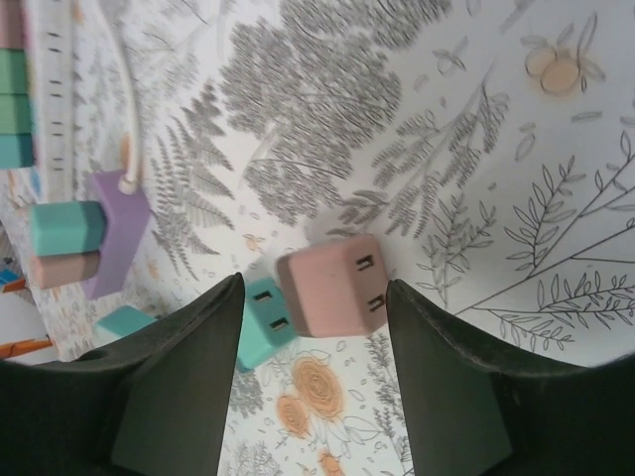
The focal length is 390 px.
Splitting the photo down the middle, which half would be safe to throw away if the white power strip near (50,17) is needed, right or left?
Right.
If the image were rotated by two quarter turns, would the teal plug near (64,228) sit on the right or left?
Right.
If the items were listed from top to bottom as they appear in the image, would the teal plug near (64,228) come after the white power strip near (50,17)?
Yes.
